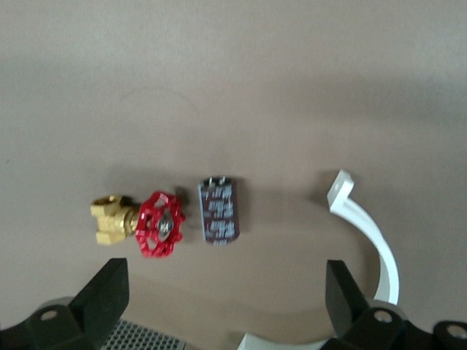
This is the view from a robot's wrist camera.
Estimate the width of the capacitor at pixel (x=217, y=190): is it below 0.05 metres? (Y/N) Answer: Y.
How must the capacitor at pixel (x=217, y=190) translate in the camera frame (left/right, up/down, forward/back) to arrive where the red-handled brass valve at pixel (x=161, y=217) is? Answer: Left by 0.041 metres; down by 0.020 metres; forward by 0.001 metres.
